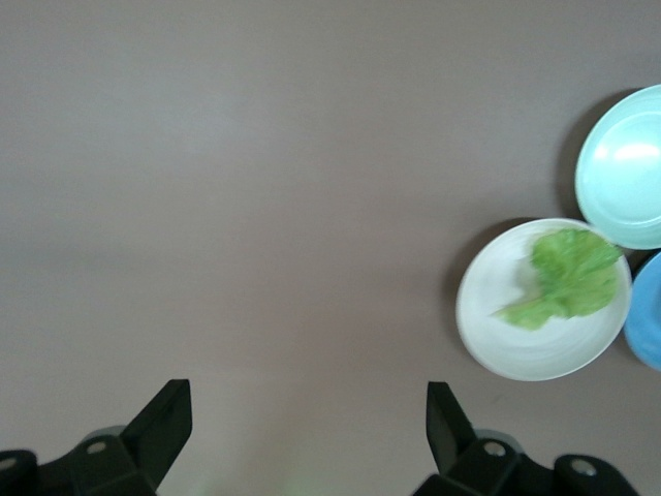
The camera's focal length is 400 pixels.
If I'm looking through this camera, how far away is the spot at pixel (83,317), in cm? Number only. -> 56.5
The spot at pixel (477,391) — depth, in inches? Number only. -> 23.0
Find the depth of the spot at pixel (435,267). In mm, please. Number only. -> 543
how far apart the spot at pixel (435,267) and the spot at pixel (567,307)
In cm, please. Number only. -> 18.5
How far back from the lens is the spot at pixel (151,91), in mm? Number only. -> 495
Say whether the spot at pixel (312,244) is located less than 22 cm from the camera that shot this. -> no
